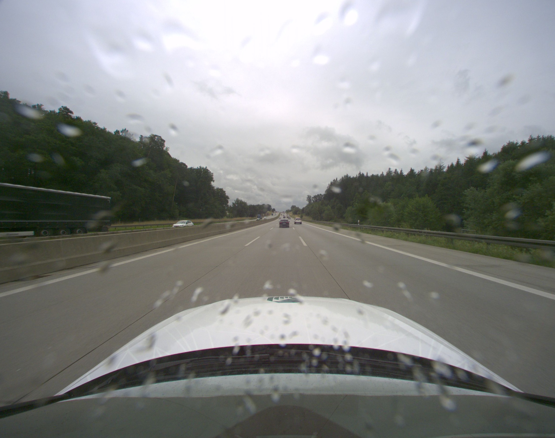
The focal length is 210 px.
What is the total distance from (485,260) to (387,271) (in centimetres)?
444

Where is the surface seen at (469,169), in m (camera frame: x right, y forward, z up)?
(54.88, 60.53, 13.87)

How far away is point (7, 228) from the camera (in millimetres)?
14209

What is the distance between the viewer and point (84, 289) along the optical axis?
464cm

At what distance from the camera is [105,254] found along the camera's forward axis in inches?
332

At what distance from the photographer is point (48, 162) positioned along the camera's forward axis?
43170mm

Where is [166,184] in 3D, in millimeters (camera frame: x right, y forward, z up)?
(-43988, 79700, 12812)

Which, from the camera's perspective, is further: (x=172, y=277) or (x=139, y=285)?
(x=172, y=277)

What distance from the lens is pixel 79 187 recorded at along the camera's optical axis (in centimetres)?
5092

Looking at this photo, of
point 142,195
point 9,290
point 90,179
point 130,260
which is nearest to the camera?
point 9,290

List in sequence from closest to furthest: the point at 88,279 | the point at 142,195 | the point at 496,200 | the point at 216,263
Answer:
the point at 88,279, the point at 216,263, the point at 496,200, the point at 142,195

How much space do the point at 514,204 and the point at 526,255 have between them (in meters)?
25.3

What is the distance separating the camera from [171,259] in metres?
8.07

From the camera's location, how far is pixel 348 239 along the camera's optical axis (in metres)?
14.8

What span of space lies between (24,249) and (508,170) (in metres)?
42.2

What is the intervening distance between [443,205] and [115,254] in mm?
82126

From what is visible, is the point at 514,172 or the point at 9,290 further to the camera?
the point at 514,172

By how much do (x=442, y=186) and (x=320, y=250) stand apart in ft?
258

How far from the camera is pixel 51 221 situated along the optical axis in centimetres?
1661

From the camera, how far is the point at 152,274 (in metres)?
5.88

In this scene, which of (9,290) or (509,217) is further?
(509,217)

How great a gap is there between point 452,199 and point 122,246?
7859cm

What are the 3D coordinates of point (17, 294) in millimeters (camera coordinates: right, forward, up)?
(-5568, 4371, -1589)
